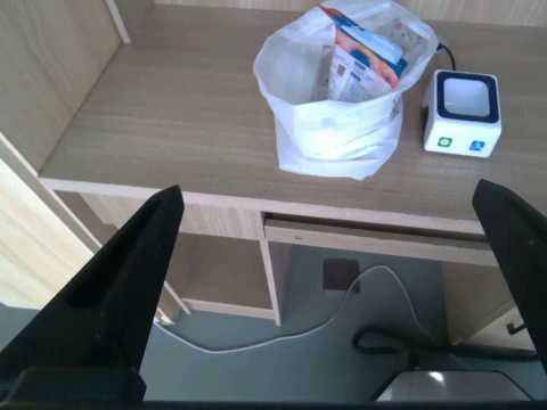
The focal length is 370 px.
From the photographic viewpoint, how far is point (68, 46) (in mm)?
561

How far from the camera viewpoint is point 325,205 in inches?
18.78

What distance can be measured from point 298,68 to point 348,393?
797 millimetres

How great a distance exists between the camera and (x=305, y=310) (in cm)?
107.6

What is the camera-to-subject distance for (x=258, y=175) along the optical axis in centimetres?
50.8

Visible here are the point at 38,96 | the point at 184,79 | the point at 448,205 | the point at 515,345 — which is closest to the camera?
the point at 448,205

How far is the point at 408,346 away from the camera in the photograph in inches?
39.37

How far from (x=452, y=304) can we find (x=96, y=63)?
38.89 inches

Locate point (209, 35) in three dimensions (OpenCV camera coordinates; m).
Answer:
(-0.117, -0.308, 0.700)

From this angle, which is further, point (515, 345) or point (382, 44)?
point (515, 345)

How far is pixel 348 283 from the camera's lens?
3.664 ft

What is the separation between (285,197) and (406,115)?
23.7cm

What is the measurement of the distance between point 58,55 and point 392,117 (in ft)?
1.530

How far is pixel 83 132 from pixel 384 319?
87.5 centimetres

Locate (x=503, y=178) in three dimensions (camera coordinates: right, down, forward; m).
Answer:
(0.309, -0.036, 0.494)

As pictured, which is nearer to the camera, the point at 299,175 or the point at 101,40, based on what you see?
the point at 299,175

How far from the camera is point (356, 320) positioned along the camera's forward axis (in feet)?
3.448

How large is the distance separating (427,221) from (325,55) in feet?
1.098

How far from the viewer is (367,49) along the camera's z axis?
46.9 centimetres

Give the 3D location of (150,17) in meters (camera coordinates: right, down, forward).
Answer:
(-0.234, -0.359, 0.739)

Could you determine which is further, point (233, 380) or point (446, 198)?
point (233, 380)

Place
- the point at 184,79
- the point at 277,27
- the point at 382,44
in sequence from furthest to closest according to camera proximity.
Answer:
1. the point at 277,27
2. the point at 184,79
3. the point at 382,44

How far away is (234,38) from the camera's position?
693mm
